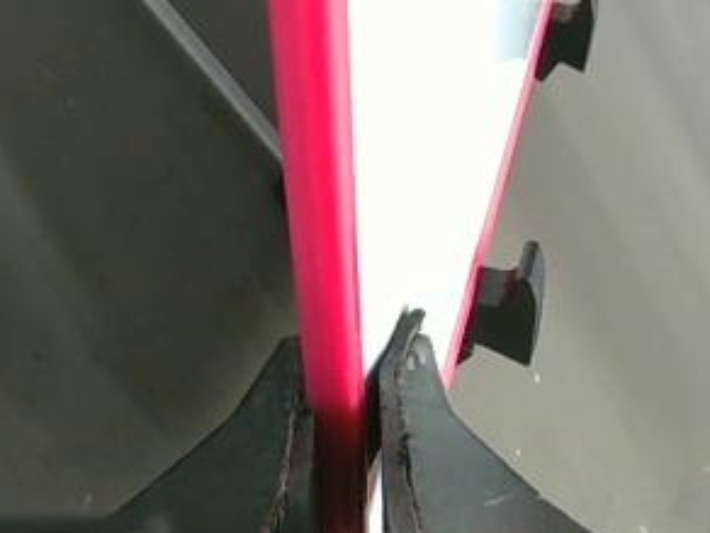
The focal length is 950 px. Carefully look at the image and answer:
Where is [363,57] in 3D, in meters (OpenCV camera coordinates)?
(0.001, -0.021, 0.096)

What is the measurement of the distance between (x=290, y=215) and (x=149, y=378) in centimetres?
8.9

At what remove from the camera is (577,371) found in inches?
12.66

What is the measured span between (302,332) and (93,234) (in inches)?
3.23

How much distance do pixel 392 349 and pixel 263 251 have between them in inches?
3.25

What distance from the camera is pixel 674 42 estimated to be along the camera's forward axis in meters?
0.544

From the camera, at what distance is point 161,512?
0.274 feet

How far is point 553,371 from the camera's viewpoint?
12.16 inches

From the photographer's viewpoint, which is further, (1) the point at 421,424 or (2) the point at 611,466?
(2) the point at 611,466

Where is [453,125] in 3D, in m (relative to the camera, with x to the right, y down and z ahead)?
(0.017, -0.024, 0.163)

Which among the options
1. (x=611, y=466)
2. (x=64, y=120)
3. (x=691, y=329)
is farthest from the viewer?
(x=691, y=329)

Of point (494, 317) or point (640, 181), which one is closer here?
point (494, 317)

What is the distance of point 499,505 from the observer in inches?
3.46

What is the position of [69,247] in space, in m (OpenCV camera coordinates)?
(-0.053, -0.004, 0.174)

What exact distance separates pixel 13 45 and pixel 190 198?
0.156 feet

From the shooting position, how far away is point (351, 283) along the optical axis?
10.7 centimetres

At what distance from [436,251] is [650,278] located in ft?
0.854

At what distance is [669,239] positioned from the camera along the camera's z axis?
0.435 metres

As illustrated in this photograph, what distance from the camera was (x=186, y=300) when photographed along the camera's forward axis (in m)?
0.193

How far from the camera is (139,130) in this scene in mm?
196

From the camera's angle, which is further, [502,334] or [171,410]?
[502,334]

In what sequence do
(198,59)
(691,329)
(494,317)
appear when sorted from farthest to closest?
(691,329), (494,317), (198,59)
